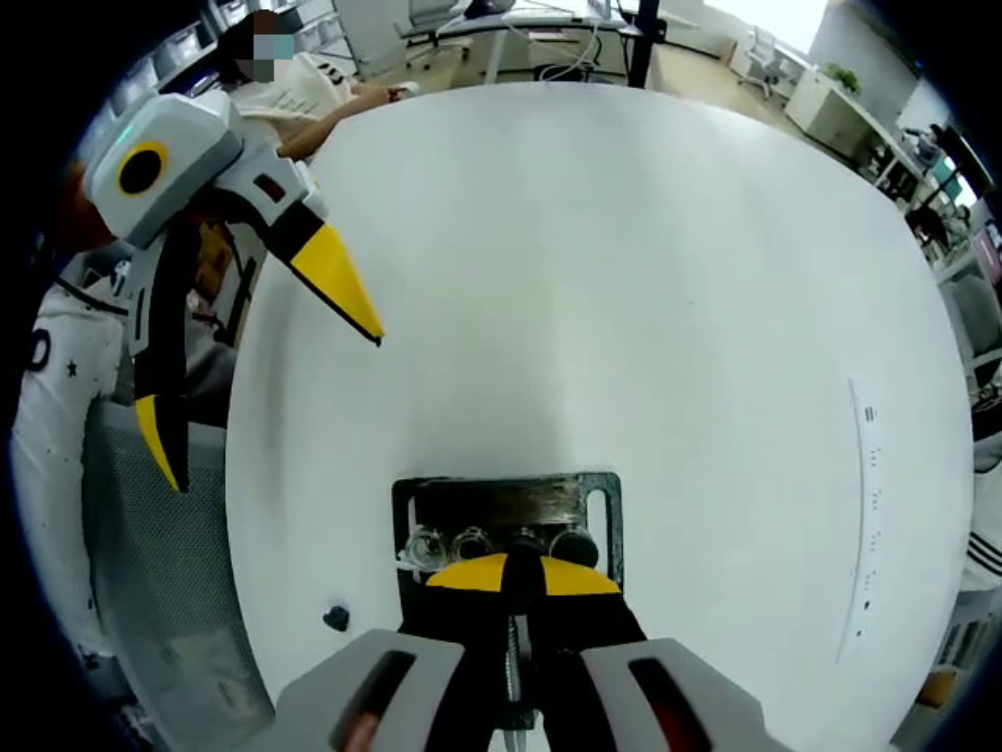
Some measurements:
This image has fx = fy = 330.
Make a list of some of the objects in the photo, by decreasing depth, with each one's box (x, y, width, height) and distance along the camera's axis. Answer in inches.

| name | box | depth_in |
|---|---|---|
| white desk | [227, 83, 745, 669] | 8.6 |
| small black object | [323, 606, 26, 25] | 6.6 |
| small black object | [456, 537, 34, 24] | 5.5 |
| small black object | [506, 533, 39, 22] | 5.1 |
| small black object | [550, 530, 48, 39] | 5.0 |

